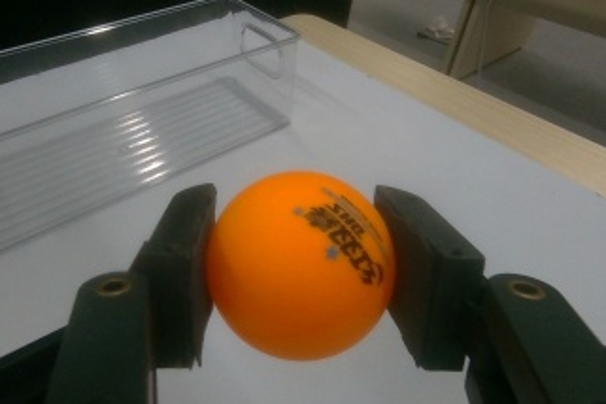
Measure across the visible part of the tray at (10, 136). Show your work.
Real size ≈ 12.1 cm
Opposite edges: (58, 36), (101, 204)
Size in the image = sqrt((101 - 58)^2 + (204 - 36)^2) = 173 px
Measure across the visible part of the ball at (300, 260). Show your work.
Real size ≈ 3.6 cm
Opposite edges: (300, 172), (300, 359)
Size in the image = 359 - 172 = 187 px
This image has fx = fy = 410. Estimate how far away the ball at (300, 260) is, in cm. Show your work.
Depth = focal length * real size / size in the image = 410 * 3.6 / 187 = 7.9 cm
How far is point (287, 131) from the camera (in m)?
0.322
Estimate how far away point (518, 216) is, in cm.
25.8
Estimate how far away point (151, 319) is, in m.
0.066
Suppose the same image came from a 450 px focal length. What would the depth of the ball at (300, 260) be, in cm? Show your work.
Depth = focal length * real size / size in the image = 450 * 3.6 / 187 = 8.7 cm
